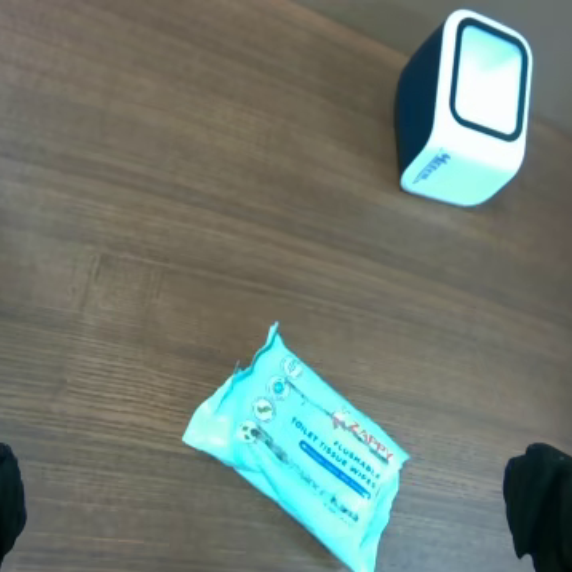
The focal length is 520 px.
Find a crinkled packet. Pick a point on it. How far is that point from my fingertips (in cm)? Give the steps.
Where the fingertips would meet: at (268, 472), depth ≈ 9.5 cm
Crinkled packet: at (280, 429), depth ≈ 28.0 cm
Ahead = object depth − fingertip depth = 28.0 − 9.5 = 18.5 cm
Right of the fingertips ≈ 0.4 cm
Down from the fingertips ≈ 4.2 cm
Total distance = √(ahead² + right² + down²) = √(18.5² + 0.4² + 4.2²) = 19.0 cm
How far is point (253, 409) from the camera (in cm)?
27.9
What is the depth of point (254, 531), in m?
0.28
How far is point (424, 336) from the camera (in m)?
0.38
